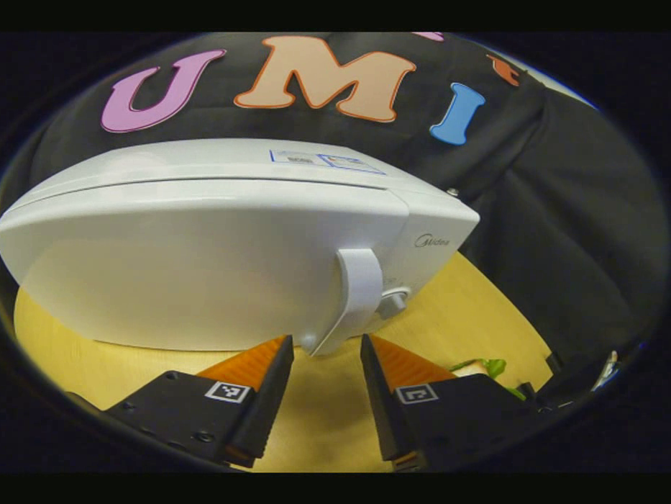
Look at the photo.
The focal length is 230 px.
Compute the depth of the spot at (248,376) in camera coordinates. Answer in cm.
around 8.2 centimetres

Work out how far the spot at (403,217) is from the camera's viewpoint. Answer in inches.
around 5.1 inches

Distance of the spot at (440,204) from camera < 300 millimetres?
yep

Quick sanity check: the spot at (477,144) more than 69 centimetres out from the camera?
nope

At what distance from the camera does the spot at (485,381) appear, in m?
around 0.063 metres

